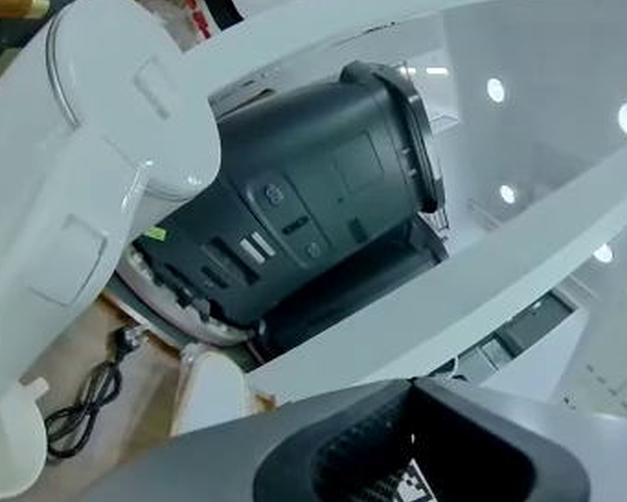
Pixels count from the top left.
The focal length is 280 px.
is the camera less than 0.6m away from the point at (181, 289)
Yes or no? No
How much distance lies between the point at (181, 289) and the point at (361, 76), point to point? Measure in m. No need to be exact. 0.82m
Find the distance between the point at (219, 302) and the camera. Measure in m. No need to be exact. 0.96m
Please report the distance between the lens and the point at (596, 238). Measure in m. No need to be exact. 0.68m
